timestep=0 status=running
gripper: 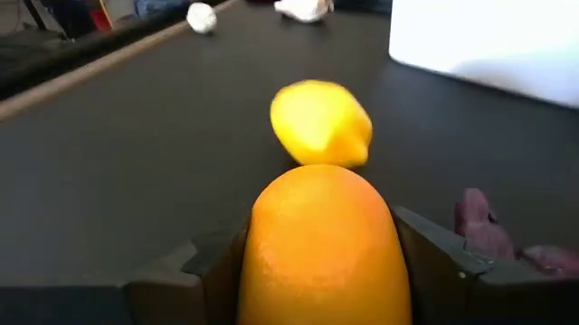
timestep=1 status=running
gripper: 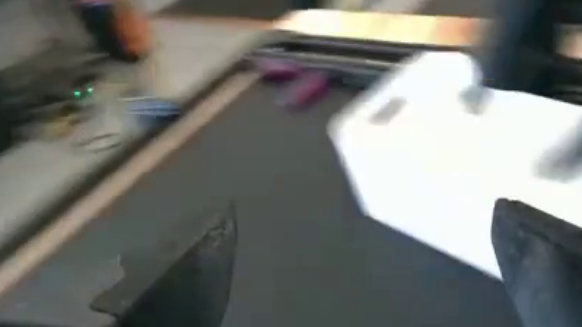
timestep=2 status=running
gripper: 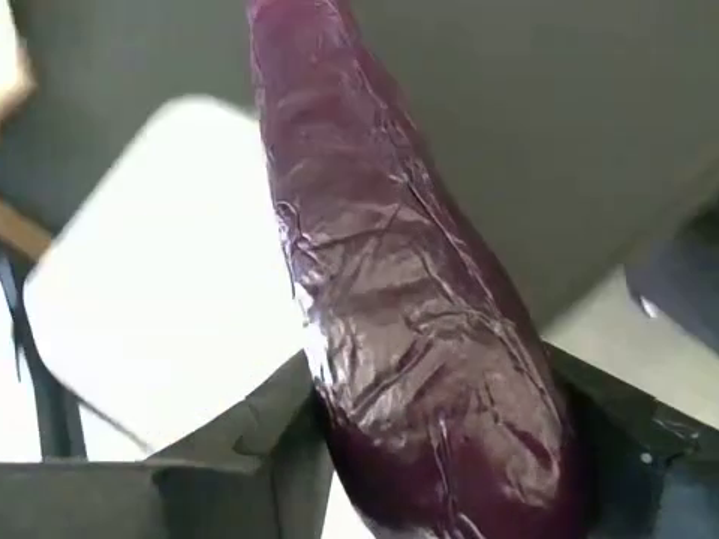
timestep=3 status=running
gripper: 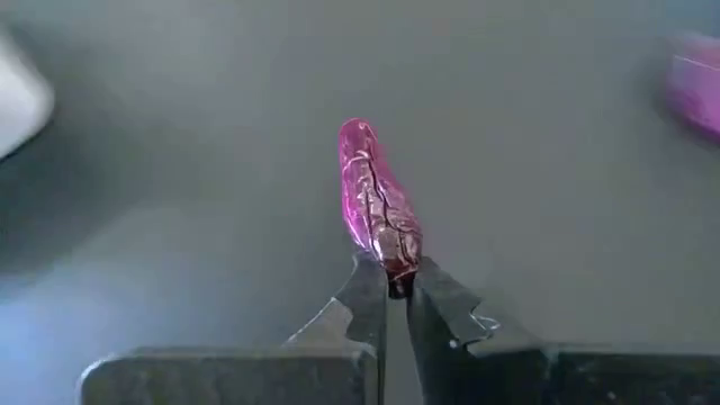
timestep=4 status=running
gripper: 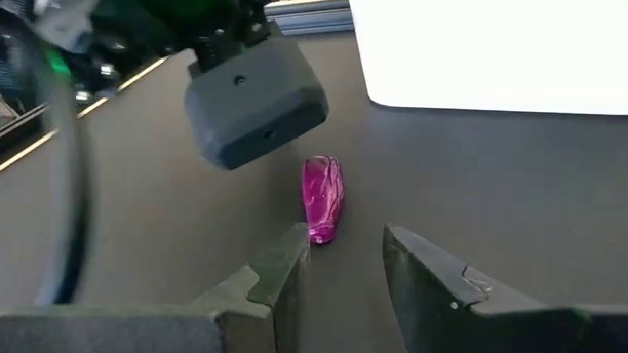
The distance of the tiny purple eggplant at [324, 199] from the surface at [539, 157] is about 11.8 cm.
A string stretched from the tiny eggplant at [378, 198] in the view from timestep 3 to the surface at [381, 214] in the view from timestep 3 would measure 0.6 cm.
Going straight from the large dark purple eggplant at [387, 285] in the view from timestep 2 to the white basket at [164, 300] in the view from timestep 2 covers 20.5 cm.
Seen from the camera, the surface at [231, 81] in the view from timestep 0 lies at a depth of 27.4 cm.
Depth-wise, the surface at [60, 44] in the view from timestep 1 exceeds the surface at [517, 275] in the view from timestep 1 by 309.2 cm.
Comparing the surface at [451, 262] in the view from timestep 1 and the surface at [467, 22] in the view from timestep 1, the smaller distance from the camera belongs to the surface at [451, 262] in the view from timestep 1.
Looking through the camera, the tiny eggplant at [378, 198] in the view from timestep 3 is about 11.4 cm away.
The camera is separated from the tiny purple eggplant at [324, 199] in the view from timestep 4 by 15.9 cm.
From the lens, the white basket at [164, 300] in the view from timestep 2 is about 25.4 cm away.
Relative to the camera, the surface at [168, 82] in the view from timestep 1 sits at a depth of 257.8 cm.
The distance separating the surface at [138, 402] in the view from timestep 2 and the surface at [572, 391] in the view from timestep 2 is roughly 24.0 cm.
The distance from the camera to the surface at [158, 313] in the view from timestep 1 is 7.0 cm.
